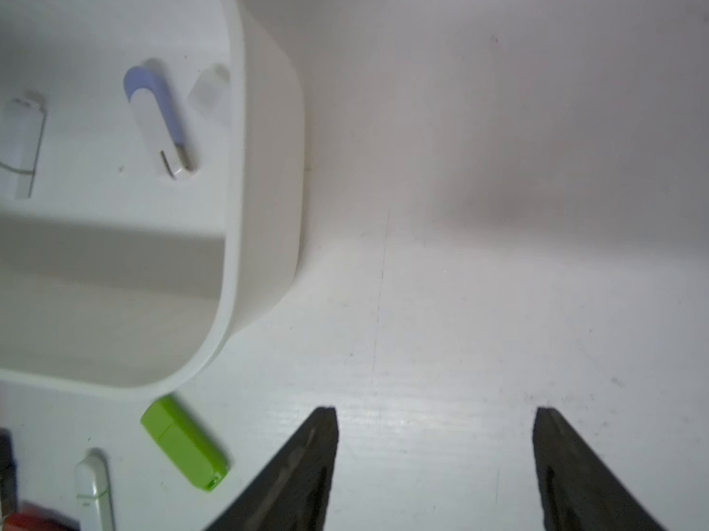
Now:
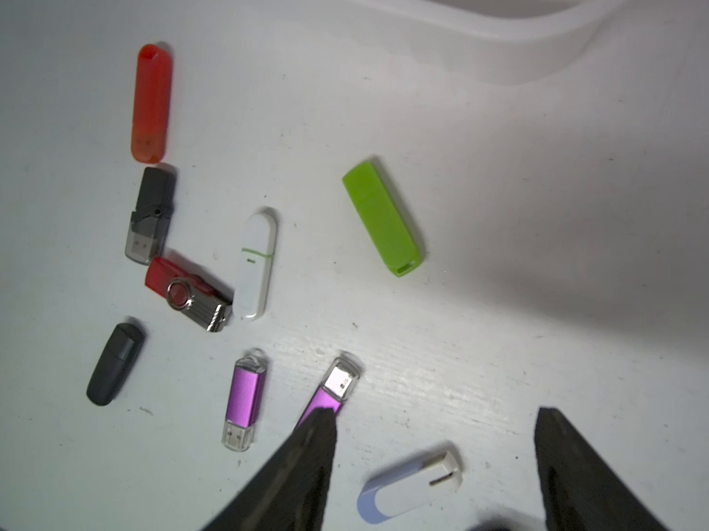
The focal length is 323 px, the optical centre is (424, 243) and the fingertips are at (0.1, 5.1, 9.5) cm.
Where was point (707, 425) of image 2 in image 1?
out of view
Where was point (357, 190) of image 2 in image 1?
[154, 428]
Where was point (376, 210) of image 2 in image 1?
[173, 443]
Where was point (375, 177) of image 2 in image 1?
[166, 414]
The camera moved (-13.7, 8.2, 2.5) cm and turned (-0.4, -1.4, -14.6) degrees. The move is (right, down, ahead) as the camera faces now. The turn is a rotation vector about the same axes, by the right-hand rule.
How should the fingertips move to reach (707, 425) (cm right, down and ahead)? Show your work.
Same point in image 1: out of view, so can't triangulate
Estimated depth ≈ 15.2 cm
Right of the camera ≈ 13.4 cm
Down from the camera ≈ 8.1 cm
From the fingertips = (right, down, depth) - fingertips = (13.4, 8.1, 15.2) - (0.1, 5.1, 9.5) = (13.3, 3.0, 5.7) cm
If I closed now, would that point be between the fingertips? no
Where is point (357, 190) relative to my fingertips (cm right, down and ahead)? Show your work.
Same point in image 1: (154, 428)
Lens distortion: small
With the camera's turn undone = (154, 428) rotated by (0.4, 1.4, 14.6) degrees = (132, 350)
Parallax in x = 132 - 357 = -225 px
Pixels from centre = 132 - 424 = -292 px
Depth = (focal length × move right - pixels from centre × move ahead) / parallax = (323 × (-13.7) - (-292) × 2.5) / (-225) = (-4425.1 - (-730)) / (-225) = -3695.1 / (-225) = 16.4 cm
Right of the camera ≈ -3.4 cm
Down from the camera ≈ -2.5 cm
From the fingertips = (right, down, depth) - fingertips = (-3.4, -2.5, 16.4) - (0.1, 5.1, 9.5) = (-3.5, -7.6, 6.9) cm
If I closed now, would that point be between the fingertips? no
